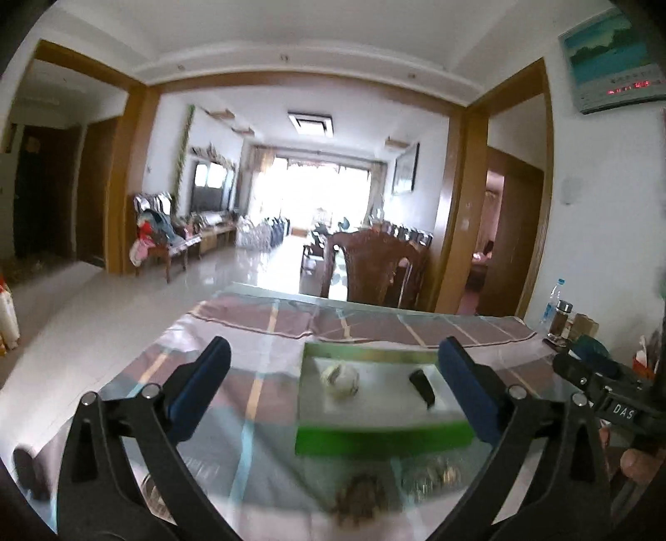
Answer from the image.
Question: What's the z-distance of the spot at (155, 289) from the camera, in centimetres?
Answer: I'd say 226.6 cm.

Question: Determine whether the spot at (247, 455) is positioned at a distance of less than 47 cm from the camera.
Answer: Yes

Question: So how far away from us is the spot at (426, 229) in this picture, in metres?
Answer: 3.062 m, roughly.

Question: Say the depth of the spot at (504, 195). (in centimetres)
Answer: The spot at (504, 195) sits about 290.4 cm away.

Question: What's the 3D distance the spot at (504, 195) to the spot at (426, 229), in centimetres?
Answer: My estimate is 134.5 cm.

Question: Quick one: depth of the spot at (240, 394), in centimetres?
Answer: It's 36.6 cm away.

